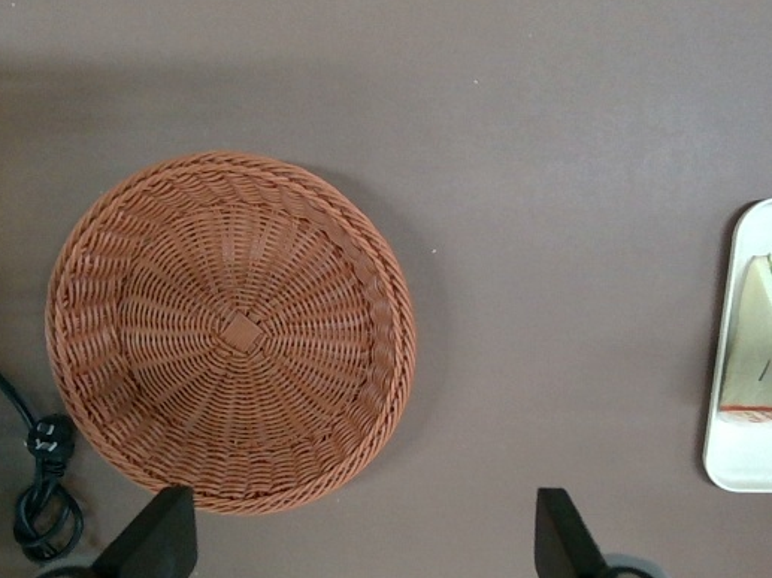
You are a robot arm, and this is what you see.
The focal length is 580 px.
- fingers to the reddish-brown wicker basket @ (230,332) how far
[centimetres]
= 36.3
